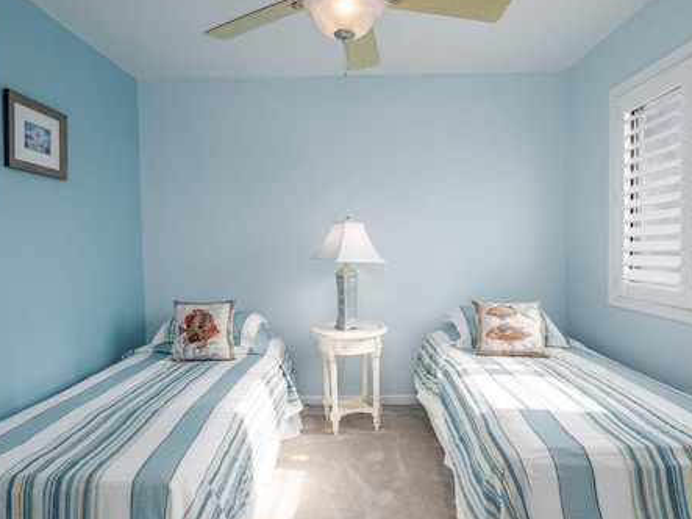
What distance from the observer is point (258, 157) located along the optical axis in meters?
3.51

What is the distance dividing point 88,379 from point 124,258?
3.24 feet

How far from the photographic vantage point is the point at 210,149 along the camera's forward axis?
350 cm

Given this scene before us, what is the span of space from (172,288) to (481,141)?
2545 mm

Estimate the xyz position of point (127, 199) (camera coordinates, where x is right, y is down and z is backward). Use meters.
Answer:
(-1.55, -0.43, -3.31)

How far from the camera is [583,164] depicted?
3.27m

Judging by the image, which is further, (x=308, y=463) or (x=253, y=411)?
(x=308, y=463)

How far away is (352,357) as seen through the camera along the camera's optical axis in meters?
3.56

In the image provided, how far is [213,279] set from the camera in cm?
352

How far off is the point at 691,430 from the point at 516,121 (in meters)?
2.46

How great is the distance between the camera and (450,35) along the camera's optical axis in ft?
9.23

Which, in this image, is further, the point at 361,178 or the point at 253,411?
the point at 361,178

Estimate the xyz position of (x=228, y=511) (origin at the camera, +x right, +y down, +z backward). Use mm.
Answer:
(-414, 887, -1636)

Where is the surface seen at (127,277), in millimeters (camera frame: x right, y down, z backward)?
(-1539, 126, -3276)

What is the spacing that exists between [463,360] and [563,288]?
1.34 m

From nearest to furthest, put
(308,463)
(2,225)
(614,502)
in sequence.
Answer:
1. (614,502)
2. (2,225)
3. (308,463)

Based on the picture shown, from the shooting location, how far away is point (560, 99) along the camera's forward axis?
3.51 m

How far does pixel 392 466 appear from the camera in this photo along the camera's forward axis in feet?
8.49

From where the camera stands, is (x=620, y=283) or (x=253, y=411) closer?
(x=253, y=411)

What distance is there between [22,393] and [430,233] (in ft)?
8.73

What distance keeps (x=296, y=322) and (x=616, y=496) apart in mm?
2423

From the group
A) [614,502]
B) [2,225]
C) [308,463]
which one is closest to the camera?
[614,502]

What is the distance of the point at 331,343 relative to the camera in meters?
2.99
